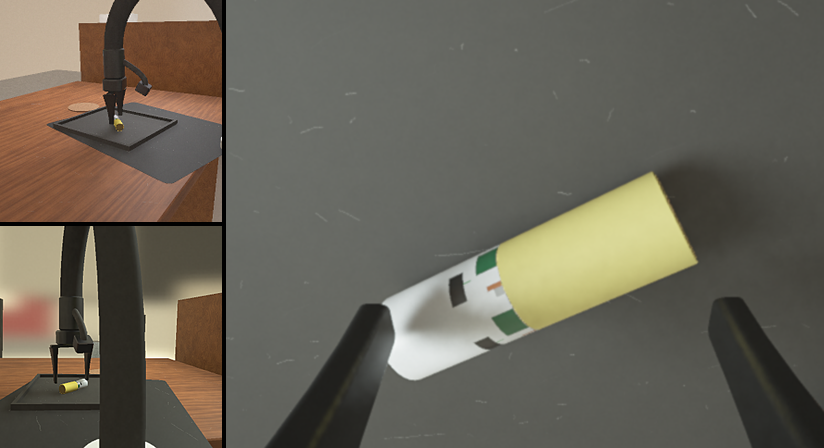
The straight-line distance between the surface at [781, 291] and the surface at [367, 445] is 13.2 cm.
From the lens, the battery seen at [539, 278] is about 9.6 cm away.
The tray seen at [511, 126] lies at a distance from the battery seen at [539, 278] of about 3.3 cm.
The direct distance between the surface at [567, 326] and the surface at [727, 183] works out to 5.5 cm.
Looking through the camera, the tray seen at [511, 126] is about 10.1 cm away.
